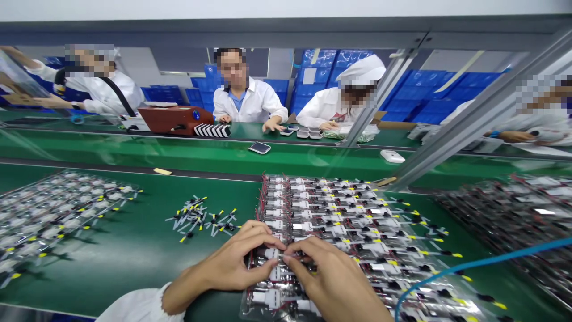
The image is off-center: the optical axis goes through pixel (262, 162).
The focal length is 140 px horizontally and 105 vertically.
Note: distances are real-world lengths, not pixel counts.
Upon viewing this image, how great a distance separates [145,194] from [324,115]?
3.725 feet

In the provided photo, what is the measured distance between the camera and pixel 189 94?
3352mm

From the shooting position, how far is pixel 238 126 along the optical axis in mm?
1193

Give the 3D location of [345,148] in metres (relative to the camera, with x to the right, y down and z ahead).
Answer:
(0.427, -0.097, 0.721)

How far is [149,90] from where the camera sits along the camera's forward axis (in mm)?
3391

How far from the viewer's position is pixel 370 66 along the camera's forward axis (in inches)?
25.08

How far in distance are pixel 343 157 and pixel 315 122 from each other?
0.343 metres

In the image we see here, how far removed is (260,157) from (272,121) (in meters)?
0.386

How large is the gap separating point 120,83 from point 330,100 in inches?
54.86

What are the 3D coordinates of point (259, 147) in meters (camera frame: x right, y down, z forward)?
(-0.011, -0.094, 0.628)

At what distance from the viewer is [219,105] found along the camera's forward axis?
112.0 cm

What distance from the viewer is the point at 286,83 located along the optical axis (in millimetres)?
2940

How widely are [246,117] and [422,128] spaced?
1.096 meters

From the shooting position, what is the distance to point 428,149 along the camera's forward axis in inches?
12.84

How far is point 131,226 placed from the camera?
1.073ft

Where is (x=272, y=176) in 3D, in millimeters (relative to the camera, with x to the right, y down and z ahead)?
(29, 50, 411)

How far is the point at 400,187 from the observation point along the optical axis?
0.416 m
